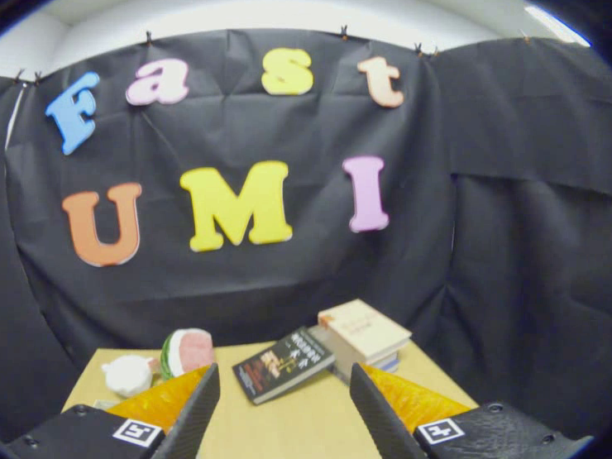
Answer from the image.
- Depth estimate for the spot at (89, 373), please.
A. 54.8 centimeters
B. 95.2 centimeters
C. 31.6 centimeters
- A.
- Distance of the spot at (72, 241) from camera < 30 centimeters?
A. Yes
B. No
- B.
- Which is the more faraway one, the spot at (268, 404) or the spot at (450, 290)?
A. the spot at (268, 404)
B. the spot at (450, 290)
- B.
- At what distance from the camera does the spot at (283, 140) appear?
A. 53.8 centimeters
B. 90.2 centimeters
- B.
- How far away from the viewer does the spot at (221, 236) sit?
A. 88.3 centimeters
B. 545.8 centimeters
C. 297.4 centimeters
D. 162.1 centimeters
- A.
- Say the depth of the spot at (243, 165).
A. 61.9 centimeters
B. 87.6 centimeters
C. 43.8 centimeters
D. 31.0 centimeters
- B.
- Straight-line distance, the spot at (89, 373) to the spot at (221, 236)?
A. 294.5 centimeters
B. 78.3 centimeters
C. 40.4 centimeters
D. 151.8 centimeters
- B.
